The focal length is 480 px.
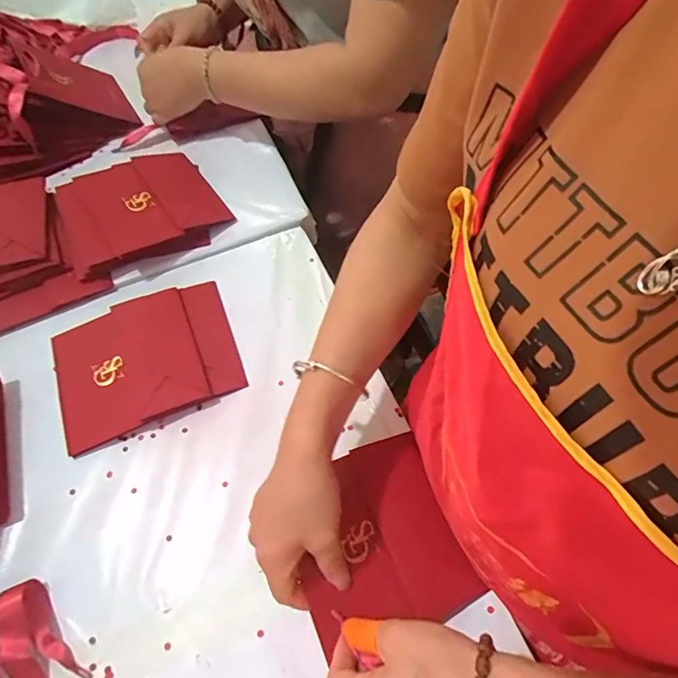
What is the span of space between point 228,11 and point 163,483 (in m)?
0.67

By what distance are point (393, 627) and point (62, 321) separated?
457 mm

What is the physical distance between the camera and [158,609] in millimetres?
380

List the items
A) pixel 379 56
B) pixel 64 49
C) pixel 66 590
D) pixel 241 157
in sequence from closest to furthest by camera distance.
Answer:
pixel 66 590 < pixel 379 56 < pixel 241 157 < pixel 64 49

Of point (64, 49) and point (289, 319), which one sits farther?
point (64, 49)

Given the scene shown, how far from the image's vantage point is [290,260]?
0.55 meters

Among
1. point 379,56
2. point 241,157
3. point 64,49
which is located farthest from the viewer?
point 64,49

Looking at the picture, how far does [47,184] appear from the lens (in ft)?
1.99

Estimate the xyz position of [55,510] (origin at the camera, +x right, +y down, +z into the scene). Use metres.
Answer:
(-0.249, 0.150, 0.418)

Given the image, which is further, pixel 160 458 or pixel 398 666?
pixel 160 458

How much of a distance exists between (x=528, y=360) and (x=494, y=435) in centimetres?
4.7

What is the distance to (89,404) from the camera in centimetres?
46.1

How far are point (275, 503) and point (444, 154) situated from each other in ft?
0.81

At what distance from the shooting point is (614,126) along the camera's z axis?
0.15 meters

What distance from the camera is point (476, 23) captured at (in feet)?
0.72

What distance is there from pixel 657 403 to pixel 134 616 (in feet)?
1.32

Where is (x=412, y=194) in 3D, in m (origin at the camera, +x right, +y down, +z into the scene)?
(0.049, -0.097, 0.321)

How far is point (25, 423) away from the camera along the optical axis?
1.572ft

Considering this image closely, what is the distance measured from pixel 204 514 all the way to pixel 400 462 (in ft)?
0.57

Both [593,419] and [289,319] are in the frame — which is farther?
[289,319]

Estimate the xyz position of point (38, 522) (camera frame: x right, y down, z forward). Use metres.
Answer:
(-0.259, 0.158, 0.411)

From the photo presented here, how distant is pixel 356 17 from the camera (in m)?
0.49

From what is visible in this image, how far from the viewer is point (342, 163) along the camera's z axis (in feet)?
2.25
